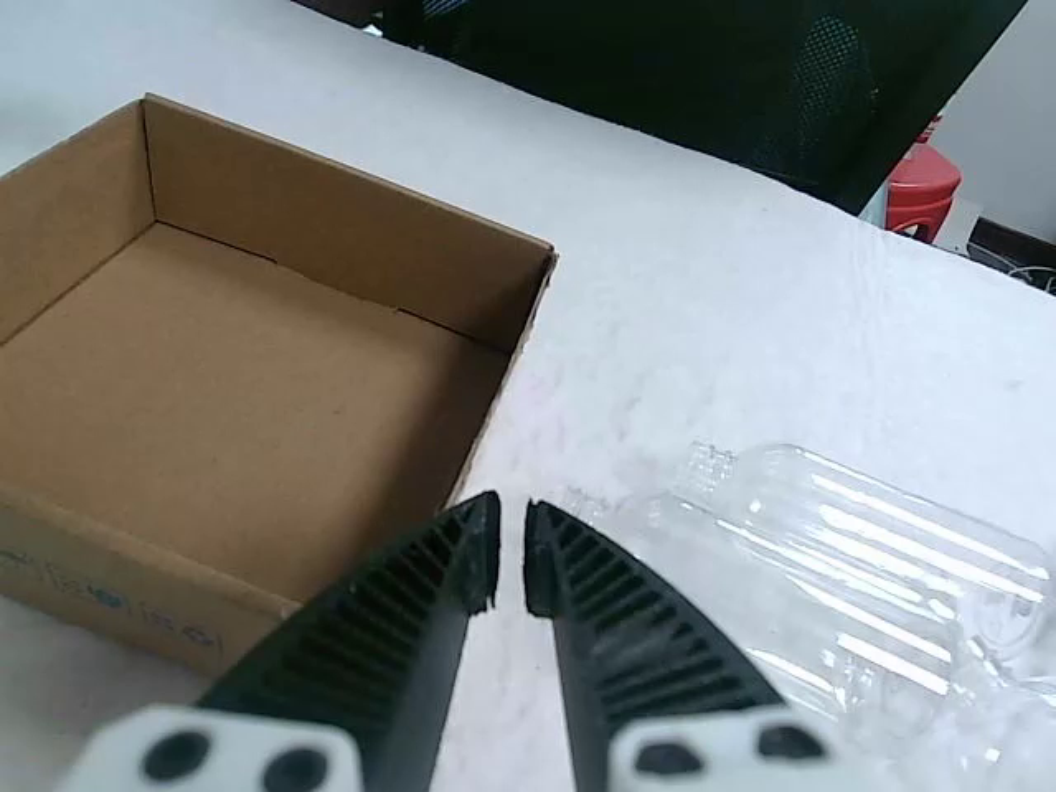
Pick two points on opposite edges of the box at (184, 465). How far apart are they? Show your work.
Real size ≈ 17.2 cm
Endpoints: (119, 638), (303, 150)
Size in the image = √((303 − 119)² + (638 − 150)²) = 522 px
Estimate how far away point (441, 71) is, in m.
0.467
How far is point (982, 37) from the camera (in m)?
0.513
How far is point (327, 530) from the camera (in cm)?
23.8
